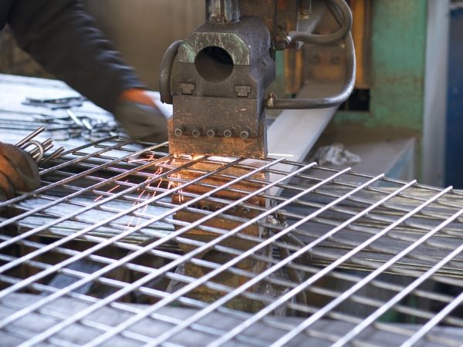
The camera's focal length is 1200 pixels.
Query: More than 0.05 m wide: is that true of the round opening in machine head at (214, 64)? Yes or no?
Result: yes
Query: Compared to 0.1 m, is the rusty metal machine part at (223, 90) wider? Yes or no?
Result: yes
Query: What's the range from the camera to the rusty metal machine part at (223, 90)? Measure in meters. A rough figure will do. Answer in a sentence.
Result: I'd estimate 2.2 m.
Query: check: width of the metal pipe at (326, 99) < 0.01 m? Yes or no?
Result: no
